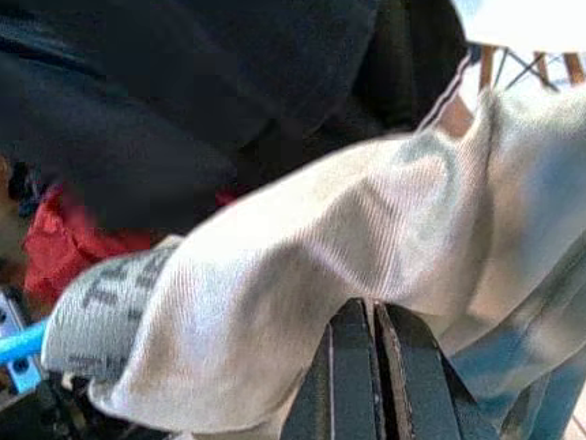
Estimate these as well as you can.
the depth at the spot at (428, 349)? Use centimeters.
The estimated depth of the spot at (428, 349) from the camera is 8.3 cm.
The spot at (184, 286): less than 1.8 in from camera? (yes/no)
No.
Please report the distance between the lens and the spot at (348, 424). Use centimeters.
The camera sees the spot at (348, 424) at a depth of 7.1 cm.
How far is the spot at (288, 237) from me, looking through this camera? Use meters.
In this image, the depth of the spot at (288, 237) is roughly 0.108 m.
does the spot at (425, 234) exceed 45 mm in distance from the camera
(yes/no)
Yes.
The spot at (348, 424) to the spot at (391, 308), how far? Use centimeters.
distance from the spot at (348, 424) to the spot at (391, 308) is roughly 2.7 cm
